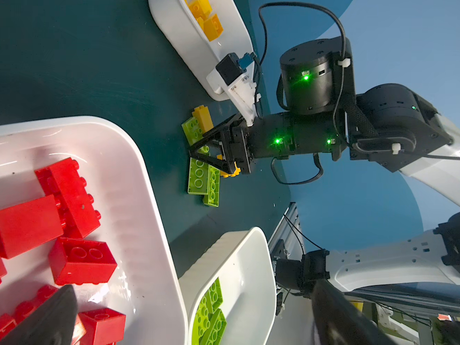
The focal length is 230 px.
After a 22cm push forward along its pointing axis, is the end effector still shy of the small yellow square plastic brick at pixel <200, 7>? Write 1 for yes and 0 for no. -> 1
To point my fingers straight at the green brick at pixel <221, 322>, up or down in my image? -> down
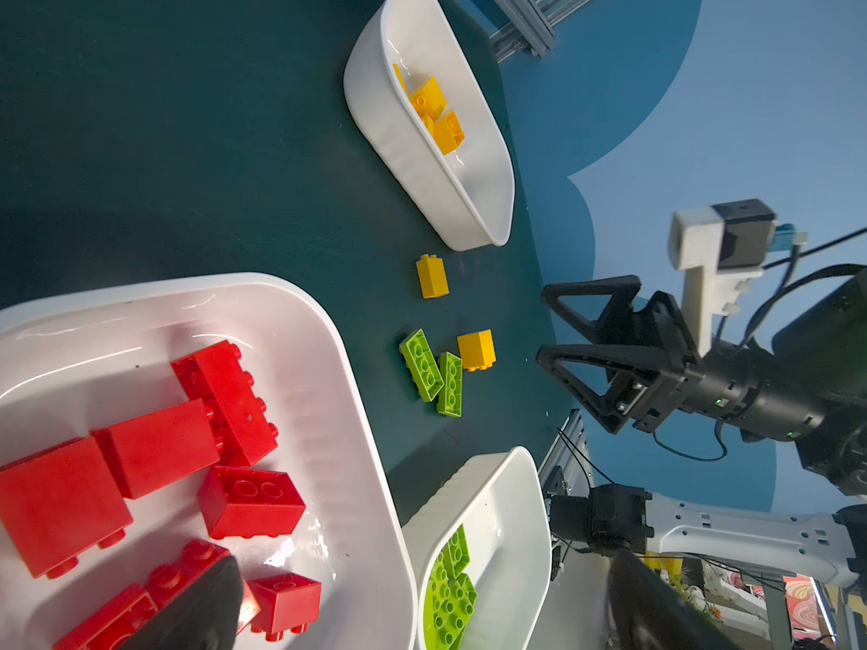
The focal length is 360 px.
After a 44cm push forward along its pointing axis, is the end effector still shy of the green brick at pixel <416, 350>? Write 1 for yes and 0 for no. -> 0
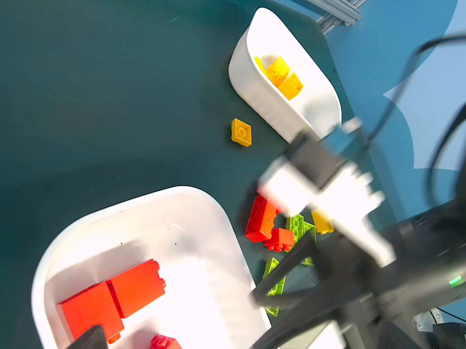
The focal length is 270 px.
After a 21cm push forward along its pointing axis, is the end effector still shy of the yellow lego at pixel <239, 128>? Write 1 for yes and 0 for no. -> 1
